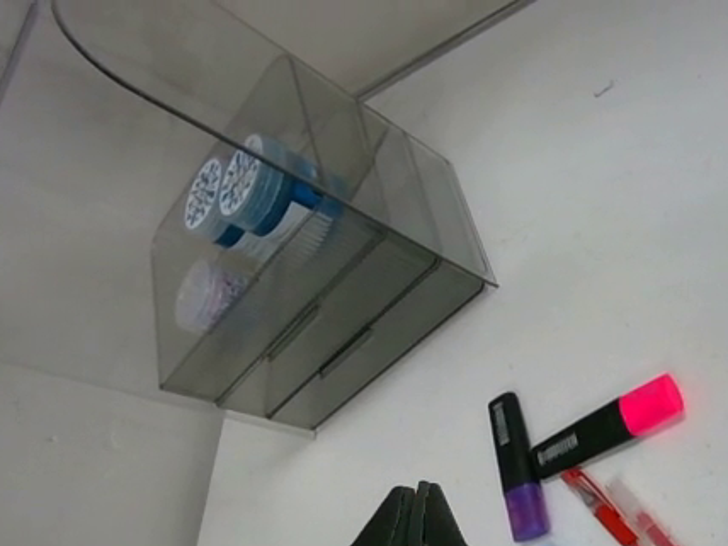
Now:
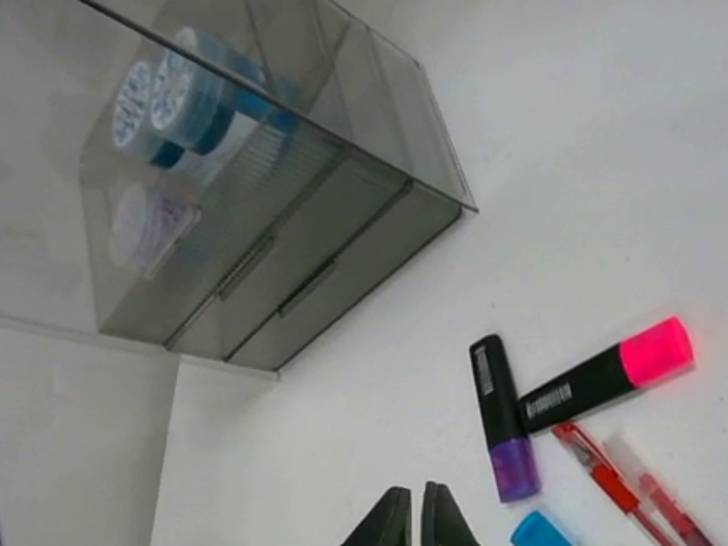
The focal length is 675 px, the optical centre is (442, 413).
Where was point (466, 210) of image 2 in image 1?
[488, 285]
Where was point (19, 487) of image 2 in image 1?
[72, 533]
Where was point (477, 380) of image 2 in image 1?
[494, 432]
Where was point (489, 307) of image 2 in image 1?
[506, 368]
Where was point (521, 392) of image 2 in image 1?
[533, 442]
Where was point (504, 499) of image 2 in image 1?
[517, 538]
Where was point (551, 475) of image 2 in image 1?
[560, 516]
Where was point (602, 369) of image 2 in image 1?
[605, 421]
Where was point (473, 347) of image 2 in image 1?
[492, 404]
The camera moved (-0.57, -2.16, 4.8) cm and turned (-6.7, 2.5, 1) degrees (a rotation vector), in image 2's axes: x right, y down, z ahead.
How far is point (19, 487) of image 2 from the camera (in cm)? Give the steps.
In image 1: (72, 533)
Lens distortion: small
Corrected for the turn = (72, 533) rotated by (6.7, -2.5, -1) degrees = (40, 462)
Parallax in y = 462 - 487 = -25 px
Pixels from centre = 462 - 413 = 49 px
Depth = (focal length × move down - pixels from centre × move ahead) / parallax = (675 × (-2.16) - 49 × 4.8) / (-25) = (-1458 - 235.2) / (-25) = -1693.2 / (-25) = 67.7 cm
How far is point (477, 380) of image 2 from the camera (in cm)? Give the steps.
In image 1: (494, 432)
Lens distortion: small
Corrected for the turn = (494, 432) rotated by (6.7, -2.5, -1) degrees = (464, 352)
Parallax in y = 352 - 380 = -28 px
Pixels from centre = 352 - 413 = -61 px
Depth = (focal length × move down - pixels from centre × move ahead) / parallax = (675 × (-2.16) - (-61) × 4.8) / (-28) = (-1458 - (-292.8)) / (-28) = -1165.2 / (-28) = 41.6 cm
